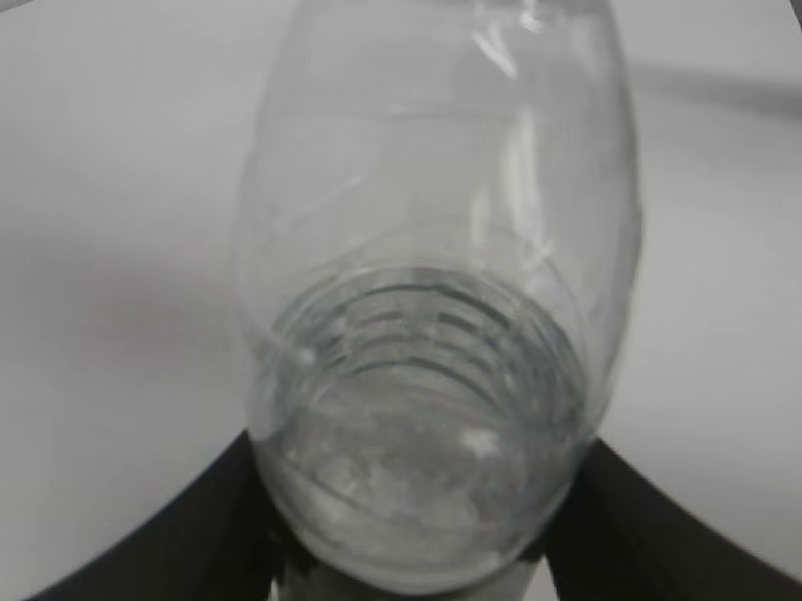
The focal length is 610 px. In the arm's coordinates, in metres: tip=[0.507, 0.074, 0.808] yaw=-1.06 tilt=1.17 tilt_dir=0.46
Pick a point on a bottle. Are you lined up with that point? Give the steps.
Bottle: at (474, 243)
Going straight down, the gripper lands at: (384, 565)
Offset right in the picture ≈ 0.033 m
Offset up in the picture ≈ 0.132 m
Picture right, in the arm's axes = (cos(yaw), sin(yaw)) = (cos(-1.06), sin(-1.06)) = (0.489, -0.872)
Picture up, in the arm's axes = (-sin(yaw), cos(yaw)) = (0.872, 0.489)
Move = offset right × picture right + offset up × picture up = 0.033 × (0.489, -0.872) + 0.132 × (0.872, 0.489) = (0.131, 0.036) m
Target = tip + move = (0.507, 0.074) + (0.131, 0.036) = (0.638, 0.110) m
Length of the move = √(0.131² + 0.036²) = 0.136 m
Lined up (within 0.02 m)? 0.136 ≥ 0.02, so no
